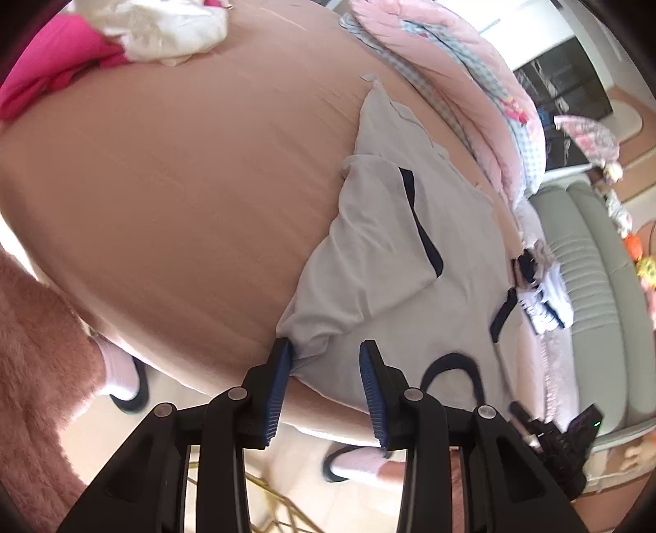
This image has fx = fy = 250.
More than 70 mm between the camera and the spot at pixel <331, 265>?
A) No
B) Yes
B
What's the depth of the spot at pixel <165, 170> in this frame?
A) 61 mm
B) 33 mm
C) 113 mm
C
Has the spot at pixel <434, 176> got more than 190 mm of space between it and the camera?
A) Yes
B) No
A
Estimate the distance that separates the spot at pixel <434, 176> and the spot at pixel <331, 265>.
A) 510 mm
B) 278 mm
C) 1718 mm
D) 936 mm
B
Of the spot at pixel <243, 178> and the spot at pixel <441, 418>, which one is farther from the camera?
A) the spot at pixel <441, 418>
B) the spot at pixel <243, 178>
B
